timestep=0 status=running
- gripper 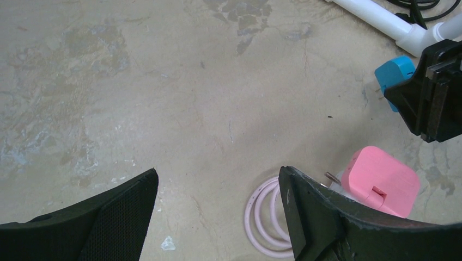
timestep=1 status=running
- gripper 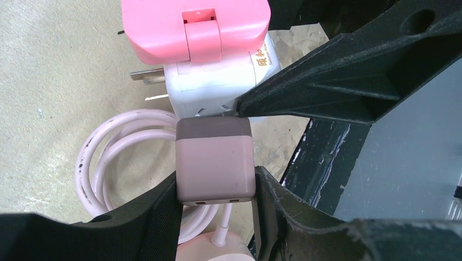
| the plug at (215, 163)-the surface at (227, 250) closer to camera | the plug at (215, 163) |
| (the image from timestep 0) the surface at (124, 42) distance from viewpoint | 314 millimetres |
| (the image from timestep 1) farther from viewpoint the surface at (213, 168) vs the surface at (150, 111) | the surface at (150, 111) |
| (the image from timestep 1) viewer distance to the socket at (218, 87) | 110 millimetres |
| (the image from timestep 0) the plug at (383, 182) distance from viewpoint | 227 millimetres |
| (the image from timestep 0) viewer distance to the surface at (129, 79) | 306 millimetres |
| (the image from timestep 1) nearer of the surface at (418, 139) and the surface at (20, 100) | the surface at (20, 100) |
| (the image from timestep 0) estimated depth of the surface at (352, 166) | 232 millimetres |
